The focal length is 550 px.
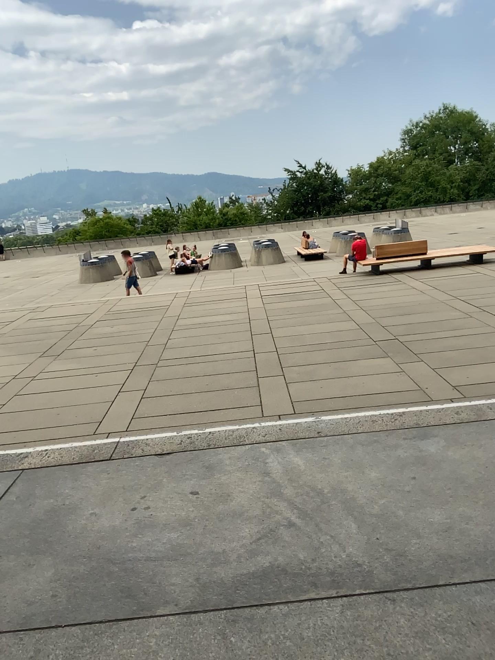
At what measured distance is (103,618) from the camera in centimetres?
200

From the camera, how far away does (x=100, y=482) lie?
3043 millimetres

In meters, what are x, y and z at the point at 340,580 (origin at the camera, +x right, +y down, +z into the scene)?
(0.35, 0.95, 2.07)

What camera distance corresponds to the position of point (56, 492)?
2.97 meters

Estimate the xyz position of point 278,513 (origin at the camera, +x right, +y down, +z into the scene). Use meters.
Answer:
(0.14, 0.87, 2.57)

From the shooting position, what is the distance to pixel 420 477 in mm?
2756

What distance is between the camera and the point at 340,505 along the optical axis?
2.57 m

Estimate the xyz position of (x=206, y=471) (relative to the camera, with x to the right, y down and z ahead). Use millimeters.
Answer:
(-236, 803, 3061)

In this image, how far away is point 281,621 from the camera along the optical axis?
74.6 inches

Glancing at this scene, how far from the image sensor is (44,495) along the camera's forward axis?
2.96 meters

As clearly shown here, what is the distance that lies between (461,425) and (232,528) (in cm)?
167

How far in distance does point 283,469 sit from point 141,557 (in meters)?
0.94

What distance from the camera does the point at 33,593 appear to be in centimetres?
218

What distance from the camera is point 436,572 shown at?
6.74 ft

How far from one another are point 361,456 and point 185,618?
1414 mm
